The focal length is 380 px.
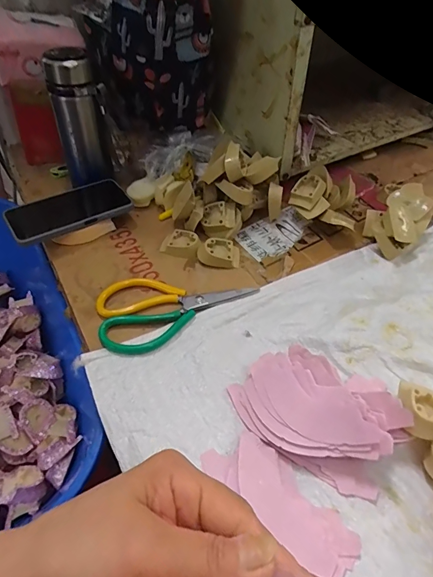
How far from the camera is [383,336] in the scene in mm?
436

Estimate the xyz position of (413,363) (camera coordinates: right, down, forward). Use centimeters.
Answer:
(21.6, 8.1, 42.3)

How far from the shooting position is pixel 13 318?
0.584 meters

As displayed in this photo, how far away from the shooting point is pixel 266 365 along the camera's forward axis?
404mm

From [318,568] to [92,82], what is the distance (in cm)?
57.7

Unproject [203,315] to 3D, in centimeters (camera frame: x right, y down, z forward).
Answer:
(-1.6, 3.2, 46.4)

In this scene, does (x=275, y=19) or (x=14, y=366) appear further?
(x=14, y=366)

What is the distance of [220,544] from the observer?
16.5cm

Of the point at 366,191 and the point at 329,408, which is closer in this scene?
the point at 329,408

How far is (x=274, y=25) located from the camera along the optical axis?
0.457 meters

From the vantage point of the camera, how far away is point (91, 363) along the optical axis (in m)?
0.415

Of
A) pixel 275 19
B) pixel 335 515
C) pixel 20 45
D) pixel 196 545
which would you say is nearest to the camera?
pixel 196 545

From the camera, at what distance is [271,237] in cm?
55.3

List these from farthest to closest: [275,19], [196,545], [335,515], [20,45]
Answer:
[20,45], [275,19], [335,515], [196,545]

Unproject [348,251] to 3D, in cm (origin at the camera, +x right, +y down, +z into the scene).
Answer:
(18.5, -5.2, 53.3)

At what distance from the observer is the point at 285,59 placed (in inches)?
18.10

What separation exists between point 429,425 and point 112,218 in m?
0.455

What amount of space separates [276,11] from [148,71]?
0.184 metres

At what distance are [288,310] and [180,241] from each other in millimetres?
177

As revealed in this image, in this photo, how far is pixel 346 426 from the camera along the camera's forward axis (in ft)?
1.123

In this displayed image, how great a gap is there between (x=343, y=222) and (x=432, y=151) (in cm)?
31.7

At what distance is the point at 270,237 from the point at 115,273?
22.3 cm
